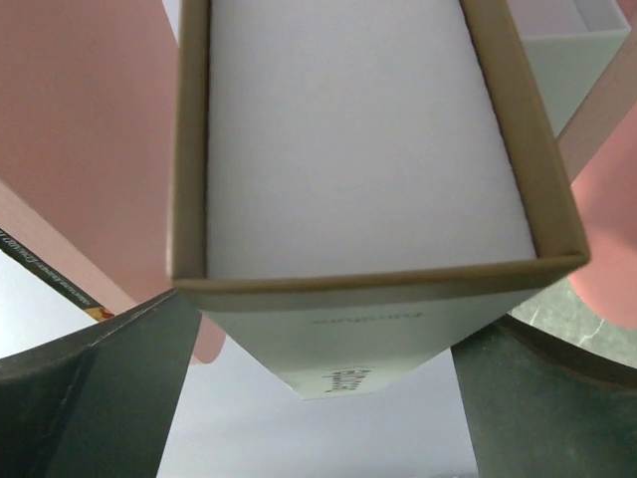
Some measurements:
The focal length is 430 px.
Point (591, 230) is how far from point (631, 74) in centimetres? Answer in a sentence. My estimate is 30.7 centimetres.
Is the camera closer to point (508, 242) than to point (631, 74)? Yes.
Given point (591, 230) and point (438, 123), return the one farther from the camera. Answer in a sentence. That would be point (591, 230).
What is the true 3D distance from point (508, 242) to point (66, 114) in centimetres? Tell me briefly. Roughly 14.4 centimetres in a straight line.
